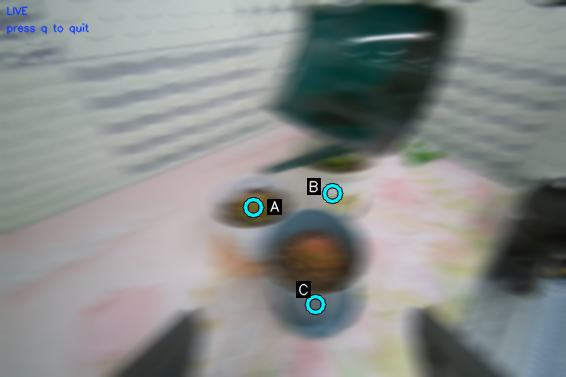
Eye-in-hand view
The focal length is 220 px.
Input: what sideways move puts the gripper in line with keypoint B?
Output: Right by 1.9 in.
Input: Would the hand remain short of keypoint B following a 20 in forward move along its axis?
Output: No.
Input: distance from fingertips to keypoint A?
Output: 11.5 in.
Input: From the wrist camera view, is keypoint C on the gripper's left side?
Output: No.
